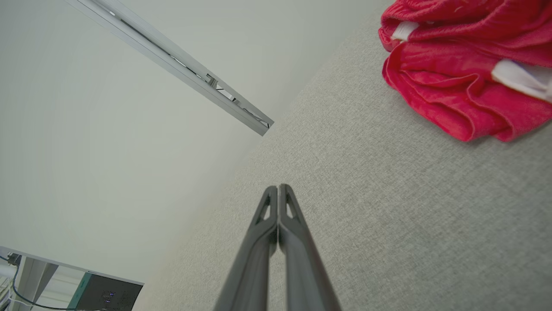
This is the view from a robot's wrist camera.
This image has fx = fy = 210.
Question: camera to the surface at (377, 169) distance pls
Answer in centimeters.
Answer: about 17.1 centimeters

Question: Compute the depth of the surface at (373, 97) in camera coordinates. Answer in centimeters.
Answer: about 21.9 centimeters

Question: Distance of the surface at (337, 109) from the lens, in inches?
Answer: about 10.1 inches

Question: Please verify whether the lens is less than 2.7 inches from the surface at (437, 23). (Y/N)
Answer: N

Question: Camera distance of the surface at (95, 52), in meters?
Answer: about 0.503 meters

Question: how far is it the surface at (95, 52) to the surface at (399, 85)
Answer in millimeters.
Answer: about 659 millimeters

